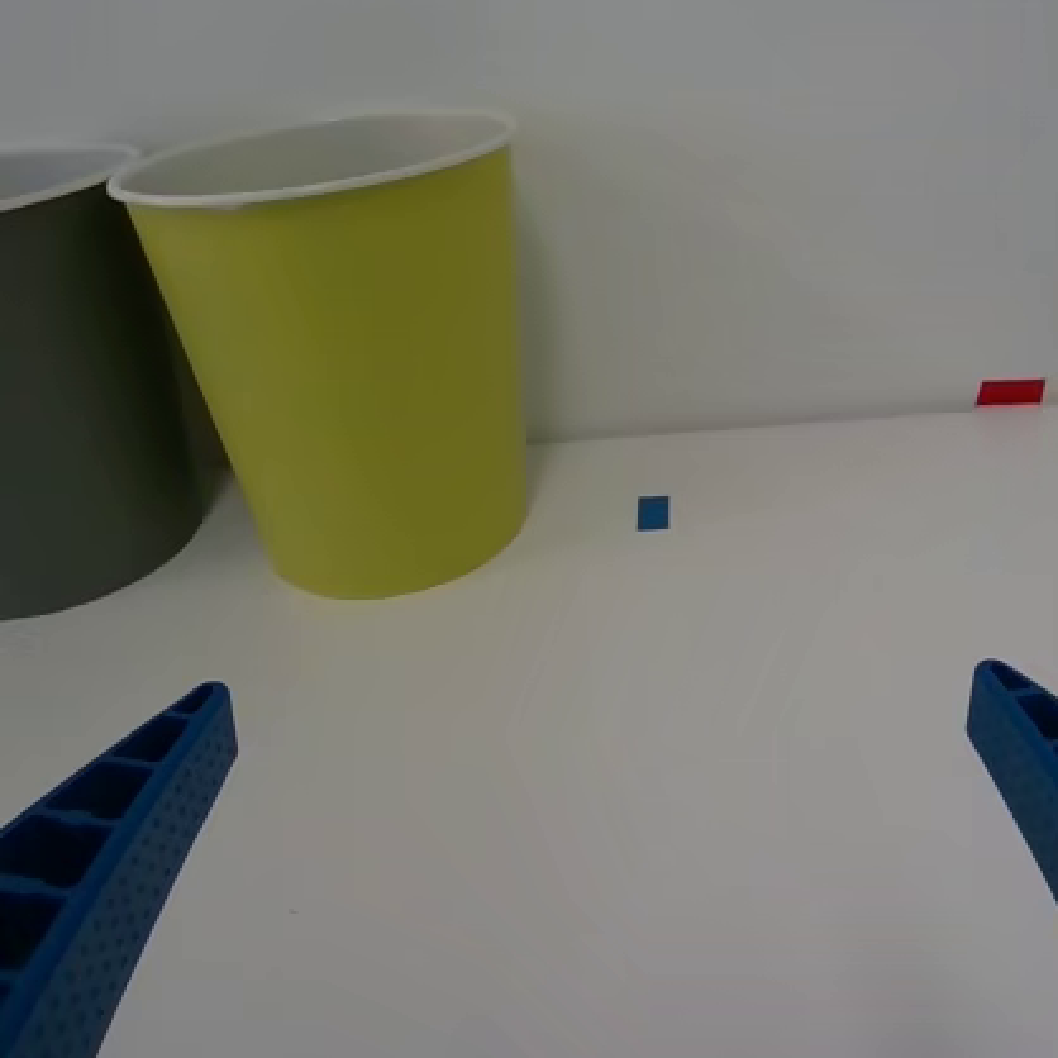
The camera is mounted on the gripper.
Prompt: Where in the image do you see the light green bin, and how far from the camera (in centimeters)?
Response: x=355, y=363, 47.1 cm

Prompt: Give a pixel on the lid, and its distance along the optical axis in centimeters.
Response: I can't find the lid in this picture.

